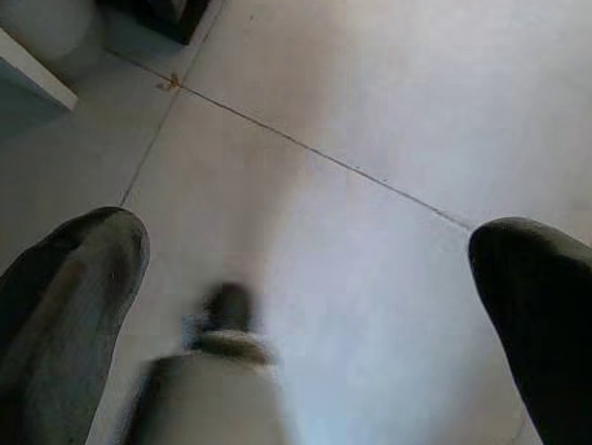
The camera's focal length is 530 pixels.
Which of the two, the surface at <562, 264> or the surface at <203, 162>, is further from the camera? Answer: surface at <203, 162>
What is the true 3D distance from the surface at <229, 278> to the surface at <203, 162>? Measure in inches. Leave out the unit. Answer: 5.7
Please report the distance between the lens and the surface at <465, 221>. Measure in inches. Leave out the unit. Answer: 26.3
